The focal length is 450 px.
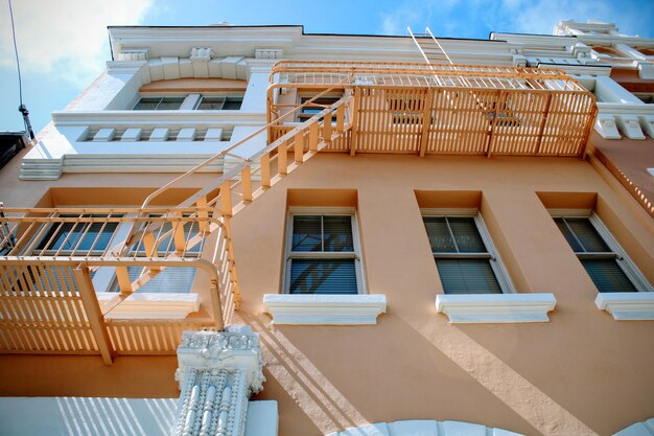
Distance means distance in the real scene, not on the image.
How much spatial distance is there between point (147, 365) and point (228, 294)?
1065mm

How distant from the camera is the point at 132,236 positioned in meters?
4.98

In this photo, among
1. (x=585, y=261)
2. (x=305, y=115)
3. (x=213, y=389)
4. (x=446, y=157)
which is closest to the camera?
(x=213, y=389)

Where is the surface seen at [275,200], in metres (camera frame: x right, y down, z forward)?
(-0.79, -0.27, 6.90)

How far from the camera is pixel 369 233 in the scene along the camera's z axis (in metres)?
6.29

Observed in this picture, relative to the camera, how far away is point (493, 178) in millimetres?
7504

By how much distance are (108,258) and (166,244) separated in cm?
250

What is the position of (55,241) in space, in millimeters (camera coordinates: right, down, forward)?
(-4108, 348, 6879)

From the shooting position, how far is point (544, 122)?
7.91 m

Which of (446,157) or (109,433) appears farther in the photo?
(446,157)

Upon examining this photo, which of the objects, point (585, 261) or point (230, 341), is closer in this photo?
point (230, 341)

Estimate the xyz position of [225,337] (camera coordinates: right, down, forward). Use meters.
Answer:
(-0.96, 1.12, 4.28)

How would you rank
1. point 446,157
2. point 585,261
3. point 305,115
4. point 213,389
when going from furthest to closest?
point 305,115, point 446,157, point 585,261, point 213,389

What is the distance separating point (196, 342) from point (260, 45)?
9.46 m

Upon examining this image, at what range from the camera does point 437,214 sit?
24.5ft

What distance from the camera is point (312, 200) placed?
7340 mm

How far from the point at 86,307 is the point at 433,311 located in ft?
12.0

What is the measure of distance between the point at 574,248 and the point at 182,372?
19.2 feet

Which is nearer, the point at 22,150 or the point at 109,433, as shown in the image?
the point at 109,433

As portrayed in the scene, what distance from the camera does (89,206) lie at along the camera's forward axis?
7.43 meters

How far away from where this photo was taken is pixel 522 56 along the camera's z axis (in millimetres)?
11945

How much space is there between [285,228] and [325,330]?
87.5 inches

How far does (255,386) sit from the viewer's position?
13.9ft
